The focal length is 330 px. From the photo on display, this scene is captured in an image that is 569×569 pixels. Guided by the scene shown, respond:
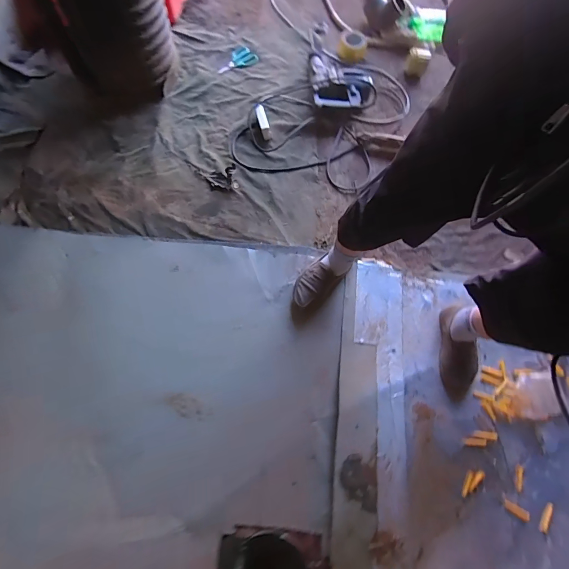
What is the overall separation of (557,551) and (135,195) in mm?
1563

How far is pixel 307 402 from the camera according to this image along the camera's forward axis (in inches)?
36.25

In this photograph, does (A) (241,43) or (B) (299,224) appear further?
(A) (241,43)

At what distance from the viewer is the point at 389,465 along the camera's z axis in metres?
0.874

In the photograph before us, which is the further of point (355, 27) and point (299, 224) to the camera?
point (355, 27)

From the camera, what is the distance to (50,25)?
4.348ft

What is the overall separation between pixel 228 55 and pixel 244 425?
142.0 cm

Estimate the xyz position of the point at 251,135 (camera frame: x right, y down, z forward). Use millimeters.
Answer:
(-119, -536, 1193)

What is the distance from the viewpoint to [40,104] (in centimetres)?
123.7

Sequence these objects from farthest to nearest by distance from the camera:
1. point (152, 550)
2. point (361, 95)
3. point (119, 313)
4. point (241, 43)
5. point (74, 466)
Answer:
point (241, 43) → point (361, 95) → point (119, 313) → point (74, 466) → point (152, 550)

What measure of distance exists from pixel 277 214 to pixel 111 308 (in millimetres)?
599

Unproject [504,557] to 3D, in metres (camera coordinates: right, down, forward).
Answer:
(0.546, 0.676, 0.821)

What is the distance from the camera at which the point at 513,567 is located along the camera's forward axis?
0.816 metres

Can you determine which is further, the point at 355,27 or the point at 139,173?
the point at 355,27

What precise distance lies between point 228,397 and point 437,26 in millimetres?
1638

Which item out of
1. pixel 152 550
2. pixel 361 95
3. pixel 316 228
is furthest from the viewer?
pixel 361 95

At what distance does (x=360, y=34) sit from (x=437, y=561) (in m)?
1.787

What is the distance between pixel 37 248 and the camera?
1.005 m

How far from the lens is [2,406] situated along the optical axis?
2.859ft

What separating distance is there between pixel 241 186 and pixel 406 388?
2.715 feet

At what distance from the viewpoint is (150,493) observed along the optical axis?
31.92 inches

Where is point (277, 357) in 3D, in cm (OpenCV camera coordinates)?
(-1.9, 21.1, 95.7)

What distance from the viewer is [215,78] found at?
52.09 inches
